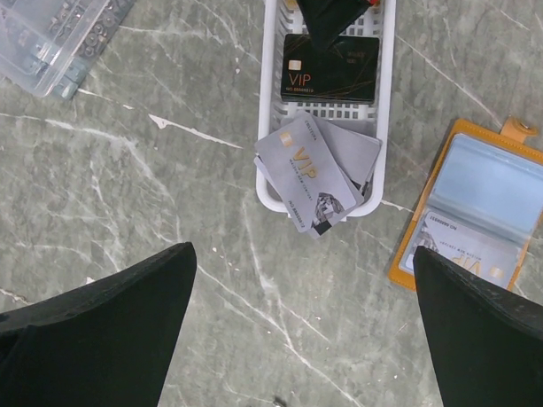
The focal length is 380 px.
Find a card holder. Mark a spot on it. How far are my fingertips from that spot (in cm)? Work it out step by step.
Where the fingertips would meet: pixel (303, 254), depth ≈ 14.9 cm
Card holder: pixel (492, 182), depth ≈ 33.4 cm
Ahead = object depth − fingertip depth = 33.4 − 14.9 = 18.5 cm
Right of the fingertips ≈ 15.9 cm
Down from the fingertips ≈ -4.1 cm
Total distance = √(ahead² + right² + down²) = √(18.5² + 15.9² + (-4.1)²) = 24.7 cm
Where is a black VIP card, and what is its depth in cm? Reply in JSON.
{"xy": [331, 75], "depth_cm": 34.5}
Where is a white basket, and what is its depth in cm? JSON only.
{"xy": [284, 19], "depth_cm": 34.4}
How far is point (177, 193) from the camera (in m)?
0.376
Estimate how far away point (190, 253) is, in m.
0.147
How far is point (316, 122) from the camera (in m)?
0.334
